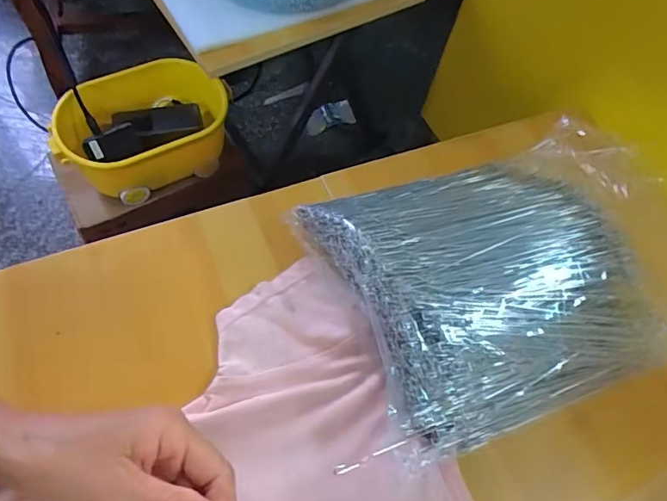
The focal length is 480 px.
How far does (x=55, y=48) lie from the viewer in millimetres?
945

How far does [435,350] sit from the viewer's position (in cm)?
30.4

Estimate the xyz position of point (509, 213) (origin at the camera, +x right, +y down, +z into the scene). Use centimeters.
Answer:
(12.4, -2.7, 34.6)

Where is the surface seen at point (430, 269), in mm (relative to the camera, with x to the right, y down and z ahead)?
(63, 12, 318)

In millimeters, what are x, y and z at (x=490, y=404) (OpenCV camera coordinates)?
(99, 97, 312)

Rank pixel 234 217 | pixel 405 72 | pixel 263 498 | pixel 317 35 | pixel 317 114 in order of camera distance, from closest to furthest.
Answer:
pixel 263 498, pixel 234 217, pixel 317 35, pixel 317 114, pixel 405 72

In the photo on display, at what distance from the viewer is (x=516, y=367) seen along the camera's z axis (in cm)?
31.7

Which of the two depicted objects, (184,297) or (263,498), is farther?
(184,297)

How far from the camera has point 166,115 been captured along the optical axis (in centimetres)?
72.5

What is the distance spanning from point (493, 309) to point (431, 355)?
2.00 inches

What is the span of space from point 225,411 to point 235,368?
30 millimetres

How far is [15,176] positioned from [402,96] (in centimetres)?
101.1

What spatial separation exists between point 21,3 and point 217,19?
620mm

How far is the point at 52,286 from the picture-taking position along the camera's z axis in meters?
0.404

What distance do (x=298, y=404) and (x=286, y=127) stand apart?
923 mm

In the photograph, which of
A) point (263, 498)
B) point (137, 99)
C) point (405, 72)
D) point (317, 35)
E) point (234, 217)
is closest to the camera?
point (263, 498)

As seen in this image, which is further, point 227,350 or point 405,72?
point 405,72

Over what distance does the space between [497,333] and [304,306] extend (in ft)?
0.464

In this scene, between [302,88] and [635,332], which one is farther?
[302,88]

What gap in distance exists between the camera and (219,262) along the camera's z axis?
0.441 m

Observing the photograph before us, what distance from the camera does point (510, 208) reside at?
34.9cm

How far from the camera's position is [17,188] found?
975mm

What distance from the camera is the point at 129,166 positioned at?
0.623 m
